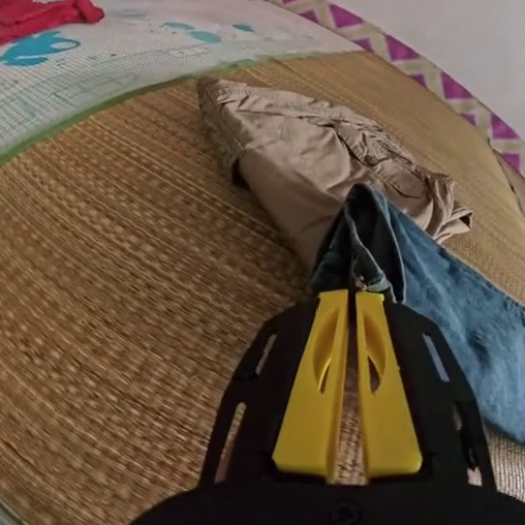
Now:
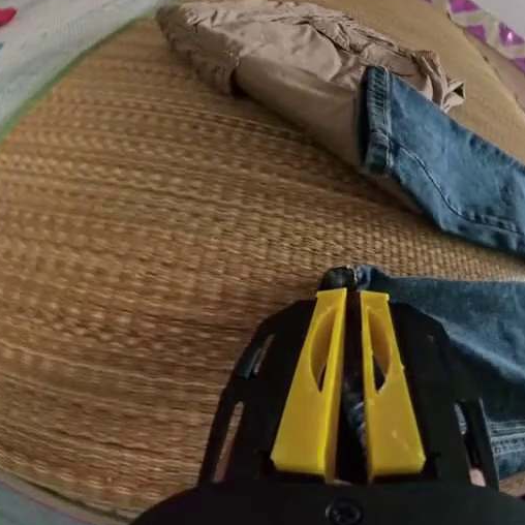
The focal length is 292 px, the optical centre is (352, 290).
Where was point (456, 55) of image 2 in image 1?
[481, 181]
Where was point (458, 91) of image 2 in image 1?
[464, 220]
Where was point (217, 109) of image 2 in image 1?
[215, 190]
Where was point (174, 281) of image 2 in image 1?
[107, 340]
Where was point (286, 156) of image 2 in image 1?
[258, 254]
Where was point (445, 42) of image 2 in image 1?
[474, 167]
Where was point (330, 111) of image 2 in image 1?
[309, 221]
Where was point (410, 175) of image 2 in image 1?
hidden
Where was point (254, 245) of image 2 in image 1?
[189, 332]
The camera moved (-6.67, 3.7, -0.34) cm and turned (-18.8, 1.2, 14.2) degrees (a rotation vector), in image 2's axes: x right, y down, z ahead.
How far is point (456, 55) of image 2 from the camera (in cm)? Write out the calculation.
Match in image 1: (481, 181)
Lens distortion: too large to triangulate
Depth ≈ 90.1 cm
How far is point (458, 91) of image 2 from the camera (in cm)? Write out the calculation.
Match in image 1: (464, 220)
Lens distortion: too large to triangulate
Depth ≈ 57.6 cm
